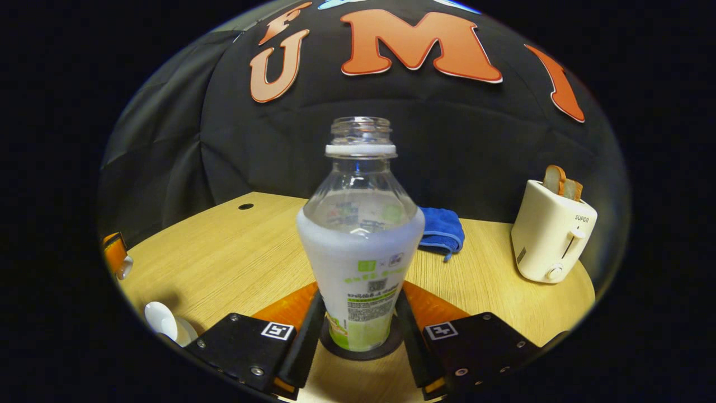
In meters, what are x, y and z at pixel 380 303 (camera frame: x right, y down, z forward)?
(0.011, 0.060, 0.084)

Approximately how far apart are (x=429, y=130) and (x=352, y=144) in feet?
0.93

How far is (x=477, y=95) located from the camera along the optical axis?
20.8 cm

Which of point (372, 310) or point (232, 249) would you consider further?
point (232, 249)

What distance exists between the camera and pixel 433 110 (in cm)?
26.0

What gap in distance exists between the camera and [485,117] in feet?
0.74

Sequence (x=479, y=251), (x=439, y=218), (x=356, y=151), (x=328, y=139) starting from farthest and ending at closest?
(x=328, y=139)
(x=439, y=218)
(x=479, y=251)
(x=356, y=151)

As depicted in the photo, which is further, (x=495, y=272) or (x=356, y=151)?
(x=495, y=272)

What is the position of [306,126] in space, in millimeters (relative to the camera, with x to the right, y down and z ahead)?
(-125, -214, 372)

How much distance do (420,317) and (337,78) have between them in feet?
1.47

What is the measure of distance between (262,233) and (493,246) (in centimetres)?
43.9

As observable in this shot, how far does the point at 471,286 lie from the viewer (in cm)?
17.8

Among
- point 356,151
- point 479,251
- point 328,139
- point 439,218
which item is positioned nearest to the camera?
point 356,151

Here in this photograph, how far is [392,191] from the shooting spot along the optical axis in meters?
0.08

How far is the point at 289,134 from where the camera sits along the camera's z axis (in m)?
0.40

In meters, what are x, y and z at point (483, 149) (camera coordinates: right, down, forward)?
(0.230, -0.119, 0.257)

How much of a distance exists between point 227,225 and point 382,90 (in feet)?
1.54

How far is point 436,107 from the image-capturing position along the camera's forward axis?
0.26m

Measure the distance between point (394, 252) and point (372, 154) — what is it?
45mm

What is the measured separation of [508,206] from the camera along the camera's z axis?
287 millimetres

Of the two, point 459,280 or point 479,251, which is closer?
point 459,280

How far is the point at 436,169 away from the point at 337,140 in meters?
0.29

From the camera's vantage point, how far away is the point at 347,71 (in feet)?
0.88
